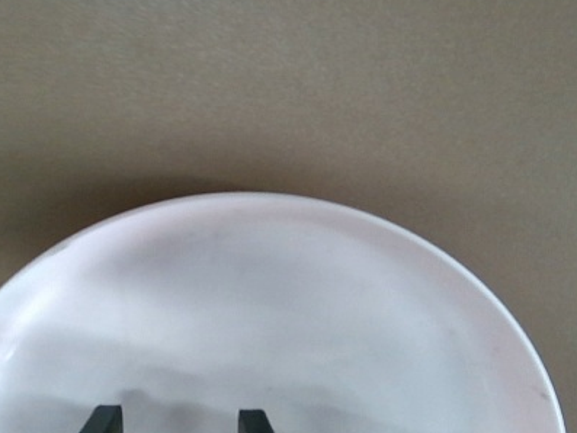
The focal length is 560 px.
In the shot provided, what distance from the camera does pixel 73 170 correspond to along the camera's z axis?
5.93 inches

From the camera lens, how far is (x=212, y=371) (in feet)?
0.53

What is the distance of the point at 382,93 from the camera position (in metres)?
0.16

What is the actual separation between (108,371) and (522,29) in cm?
14.9

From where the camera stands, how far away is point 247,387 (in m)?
0.16

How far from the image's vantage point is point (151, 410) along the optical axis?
16.2 centimetres

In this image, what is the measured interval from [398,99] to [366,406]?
8.9cm

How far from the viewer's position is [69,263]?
0.14m

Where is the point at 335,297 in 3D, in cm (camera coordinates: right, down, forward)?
(1.3, 2.3, 16.0)

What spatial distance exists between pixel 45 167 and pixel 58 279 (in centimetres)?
3.1

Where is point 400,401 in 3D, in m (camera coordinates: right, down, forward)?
(0.033, 0.055, 0.169)

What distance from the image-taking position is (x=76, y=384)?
15.6cm

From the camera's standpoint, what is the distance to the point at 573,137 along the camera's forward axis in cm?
16.6

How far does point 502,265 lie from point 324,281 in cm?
5.3

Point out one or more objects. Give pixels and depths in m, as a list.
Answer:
- plate (249, 307): 0.159 m

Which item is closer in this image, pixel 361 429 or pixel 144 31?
pixel 144 31
